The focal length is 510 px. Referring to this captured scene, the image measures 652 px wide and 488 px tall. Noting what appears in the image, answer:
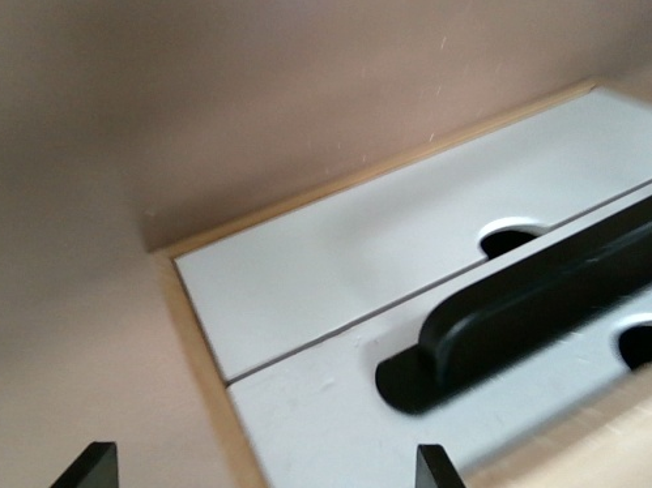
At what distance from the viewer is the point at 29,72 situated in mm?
213

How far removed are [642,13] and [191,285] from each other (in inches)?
14.67

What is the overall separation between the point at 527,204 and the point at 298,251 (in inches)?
5.32

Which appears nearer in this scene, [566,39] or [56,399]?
[56,399]

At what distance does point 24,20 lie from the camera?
7.99 inches

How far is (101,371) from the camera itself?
314 mm

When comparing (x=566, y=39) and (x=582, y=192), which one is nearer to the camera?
(x=582, y=192)

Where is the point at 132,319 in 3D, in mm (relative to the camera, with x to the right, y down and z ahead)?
(-120, 47, 305)

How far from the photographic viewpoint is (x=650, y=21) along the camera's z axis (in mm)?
391

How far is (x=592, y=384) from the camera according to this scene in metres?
0.213

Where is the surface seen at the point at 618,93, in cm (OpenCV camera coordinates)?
(21.2, -10.9, 38.1)

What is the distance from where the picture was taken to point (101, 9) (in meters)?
0.215

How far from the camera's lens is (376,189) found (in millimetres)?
320

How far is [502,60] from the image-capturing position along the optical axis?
0.342 metres

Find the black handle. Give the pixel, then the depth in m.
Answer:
[558,298], 0.229 m

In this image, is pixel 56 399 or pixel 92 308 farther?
pixel 56 399

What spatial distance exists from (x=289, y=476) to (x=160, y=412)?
0.675 ft

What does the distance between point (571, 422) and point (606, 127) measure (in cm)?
22.9
